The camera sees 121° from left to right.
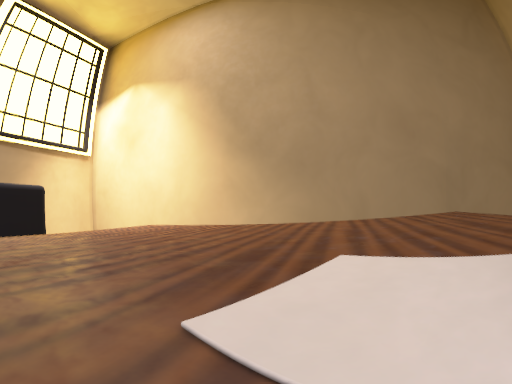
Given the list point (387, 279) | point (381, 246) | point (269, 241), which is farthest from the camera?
point (269, 241)

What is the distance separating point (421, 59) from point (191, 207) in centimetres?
224.7

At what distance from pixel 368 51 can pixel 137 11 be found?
243.0 centimetres

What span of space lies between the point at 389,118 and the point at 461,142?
2.014 feet

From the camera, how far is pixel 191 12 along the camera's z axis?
2.082 metres

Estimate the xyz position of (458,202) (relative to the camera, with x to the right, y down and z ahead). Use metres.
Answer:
(1.451, 0.075, 1.312)

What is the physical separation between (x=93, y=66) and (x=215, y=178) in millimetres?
2266

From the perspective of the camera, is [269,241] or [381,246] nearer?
[381,246]

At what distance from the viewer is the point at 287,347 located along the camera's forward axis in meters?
0.086

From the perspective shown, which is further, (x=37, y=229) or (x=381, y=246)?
(x=37, y=229)

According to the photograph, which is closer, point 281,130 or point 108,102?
point 281,130

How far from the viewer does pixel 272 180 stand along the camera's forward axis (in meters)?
1.740

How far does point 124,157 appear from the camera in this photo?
7.262 ft

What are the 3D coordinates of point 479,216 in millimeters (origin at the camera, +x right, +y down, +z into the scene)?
(565, 62, 427)

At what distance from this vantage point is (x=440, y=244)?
9.57 inches

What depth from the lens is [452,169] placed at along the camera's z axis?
133.5 centimetres

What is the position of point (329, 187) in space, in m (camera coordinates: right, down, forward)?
(0.505, -0.031, 1.615)

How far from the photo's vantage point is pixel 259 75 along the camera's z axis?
71.08 inches

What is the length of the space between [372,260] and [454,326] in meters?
0.145

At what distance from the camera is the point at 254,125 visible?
179.9 centimetres

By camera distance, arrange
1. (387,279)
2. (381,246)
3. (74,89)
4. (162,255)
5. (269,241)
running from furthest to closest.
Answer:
1. (74,89)
2. (269,241)
3. (162,255)
4. (381,246)
5. (387,279)

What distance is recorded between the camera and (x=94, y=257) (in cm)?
28.1

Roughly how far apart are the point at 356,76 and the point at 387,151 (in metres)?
0.612
